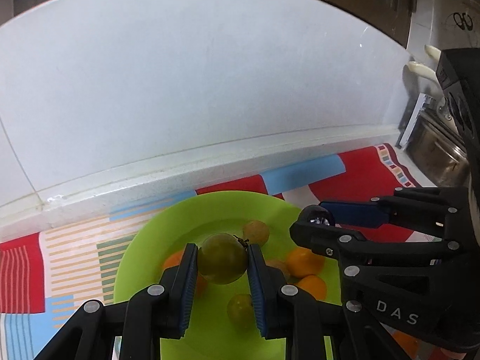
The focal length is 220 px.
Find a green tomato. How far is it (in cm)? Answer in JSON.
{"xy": [221, 256], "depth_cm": 10.4}
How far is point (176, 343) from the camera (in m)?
0.140
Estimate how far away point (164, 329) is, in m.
0.063
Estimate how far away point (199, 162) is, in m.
0.244
